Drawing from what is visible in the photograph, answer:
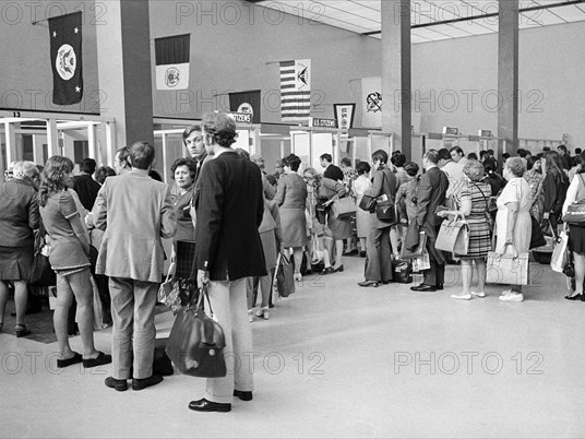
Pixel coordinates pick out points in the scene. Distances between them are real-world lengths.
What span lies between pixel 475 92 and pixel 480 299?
16.0m

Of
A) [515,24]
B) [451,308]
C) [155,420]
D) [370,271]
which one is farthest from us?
[515,24]

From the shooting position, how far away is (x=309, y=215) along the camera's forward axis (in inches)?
323

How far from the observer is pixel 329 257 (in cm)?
888

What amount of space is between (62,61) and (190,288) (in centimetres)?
423

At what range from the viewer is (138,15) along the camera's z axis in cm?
672

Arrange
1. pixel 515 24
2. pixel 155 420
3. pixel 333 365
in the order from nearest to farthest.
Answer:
1. pixel 155 420
2. pixel 333 365
3. pixel 515 24

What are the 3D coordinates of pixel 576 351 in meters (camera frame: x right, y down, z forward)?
(2.18, 1.01, 5.08)

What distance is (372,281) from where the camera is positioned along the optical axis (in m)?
7.82

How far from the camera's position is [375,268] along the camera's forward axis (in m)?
7.75

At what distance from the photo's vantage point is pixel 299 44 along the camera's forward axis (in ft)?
60.5

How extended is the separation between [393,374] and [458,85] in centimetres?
1892

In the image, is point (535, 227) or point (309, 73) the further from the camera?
point (309, 73)

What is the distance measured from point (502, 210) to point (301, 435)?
4.03 metres

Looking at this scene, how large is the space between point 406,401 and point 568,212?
354cm

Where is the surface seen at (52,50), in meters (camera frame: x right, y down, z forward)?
(-2.71, -1.91, 7.43)

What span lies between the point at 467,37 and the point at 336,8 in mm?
6344

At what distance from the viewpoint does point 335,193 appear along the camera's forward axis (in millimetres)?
8908

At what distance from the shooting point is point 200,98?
602 inches

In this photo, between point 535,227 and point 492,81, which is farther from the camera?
point 492,81

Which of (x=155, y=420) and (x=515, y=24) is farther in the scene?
(x=515, y=24)

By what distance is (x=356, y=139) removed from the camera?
11.9 metres

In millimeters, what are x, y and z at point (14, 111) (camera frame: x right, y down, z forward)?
(-2639, -1021, 6223)
